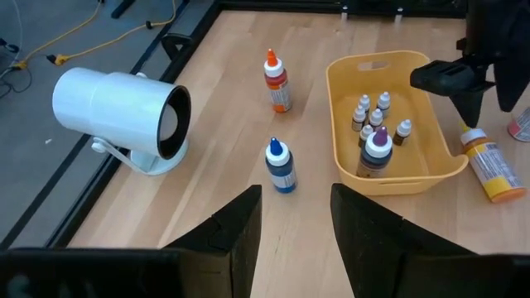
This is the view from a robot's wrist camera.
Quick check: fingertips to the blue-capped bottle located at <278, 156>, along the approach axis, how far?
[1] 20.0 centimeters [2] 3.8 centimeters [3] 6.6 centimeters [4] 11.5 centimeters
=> [1]
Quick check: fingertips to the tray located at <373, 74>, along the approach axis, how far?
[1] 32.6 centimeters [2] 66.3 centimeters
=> [1]
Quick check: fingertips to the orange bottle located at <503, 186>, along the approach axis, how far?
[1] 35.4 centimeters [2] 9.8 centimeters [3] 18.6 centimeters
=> [3]
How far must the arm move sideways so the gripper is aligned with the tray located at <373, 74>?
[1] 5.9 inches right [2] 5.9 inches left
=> [1]
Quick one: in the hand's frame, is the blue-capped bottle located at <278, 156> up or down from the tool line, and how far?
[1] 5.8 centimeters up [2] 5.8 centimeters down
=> [2]
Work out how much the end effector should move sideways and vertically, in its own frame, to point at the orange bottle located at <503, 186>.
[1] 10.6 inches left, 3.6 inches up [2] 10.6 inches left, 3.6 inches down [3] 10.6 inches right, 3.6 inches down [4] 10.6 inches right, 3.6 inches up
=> [3]
